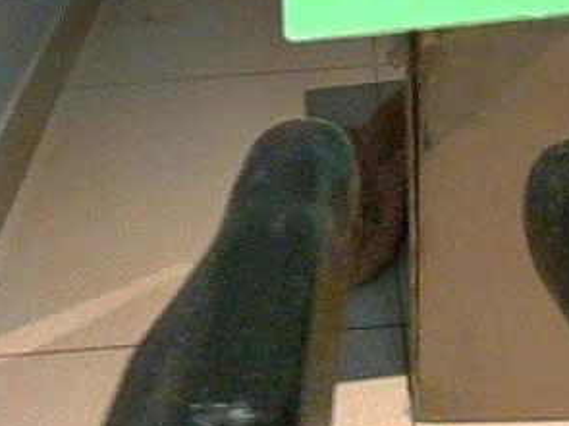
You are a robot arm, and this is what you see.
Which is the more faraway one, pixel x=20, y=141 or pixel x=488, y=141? Pixel x=20, y=141
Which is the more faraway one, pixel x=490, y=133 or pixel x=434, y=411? Pixel x=434, y=411
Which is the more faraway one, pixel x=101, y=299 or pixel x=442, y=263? Pixel x=101, y=299
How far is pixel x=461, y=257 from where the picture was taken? 628 mm
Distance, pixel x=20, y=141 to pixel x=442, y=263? 731 mm
